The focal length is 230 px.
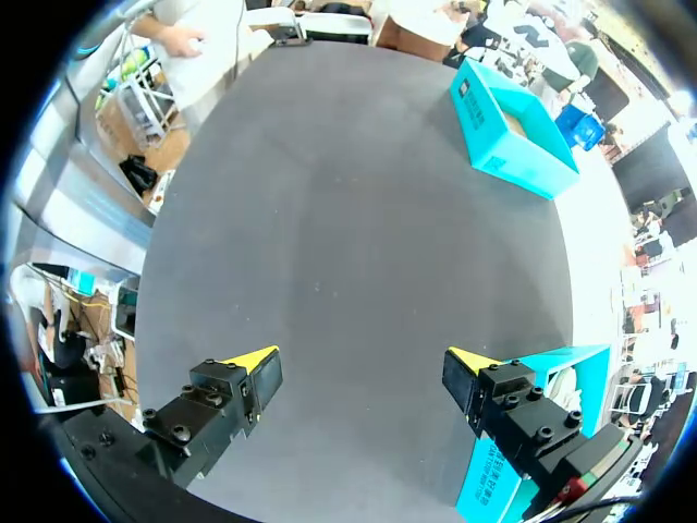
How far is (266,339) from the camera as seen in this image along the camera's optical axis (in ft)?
0.98

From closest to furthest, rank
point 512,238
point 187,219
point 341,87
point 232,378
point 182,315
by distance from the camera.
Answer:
point 232,378, point 182,315, point 187,219, point 512,238, point 341,87

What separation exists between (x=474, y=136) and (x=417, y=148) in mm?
153

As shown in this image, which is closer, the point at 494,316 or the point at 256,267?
the point at 256,267

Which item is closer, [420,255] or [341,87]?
[420,255]

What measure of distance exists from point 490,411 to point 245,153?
49.2 cm

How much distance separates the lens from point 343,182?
0.38 meters

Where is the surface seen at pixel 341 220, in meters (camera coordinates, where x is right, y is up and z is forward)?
(-0.035, 0.075, 0.359)

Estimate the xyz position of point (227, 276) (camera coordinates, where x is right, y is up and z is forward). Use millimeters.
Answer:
(-210, -13, 308)

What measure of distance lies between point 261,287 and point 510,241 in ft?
1.56

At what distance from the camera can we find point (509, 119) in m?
0.55

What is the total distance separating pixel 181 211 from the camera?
315 mm

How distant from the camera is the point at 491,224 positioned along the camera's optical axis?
41.1cm

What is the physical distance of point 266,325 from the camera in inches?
11.91

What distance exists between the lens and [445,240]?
15.03 inches

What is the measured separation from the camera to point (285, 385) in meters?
0.29

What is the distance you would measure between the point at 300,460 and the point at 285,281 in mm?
290

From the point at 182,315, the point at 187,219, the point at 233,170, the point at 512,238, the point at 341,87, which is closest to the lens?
the point at 182,315

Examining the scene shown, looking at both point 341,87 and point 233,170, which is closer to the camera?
point 233,170

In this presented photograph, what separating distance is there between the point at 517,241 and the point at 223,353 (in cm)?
59.0

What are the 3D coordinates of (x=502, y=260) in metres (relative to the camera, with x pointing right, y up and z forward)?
(0.275, 0.014, 0.395)

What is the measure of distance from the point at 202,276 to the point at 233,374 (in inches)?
12.37

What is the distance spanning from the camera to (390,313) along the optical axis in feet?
1.10
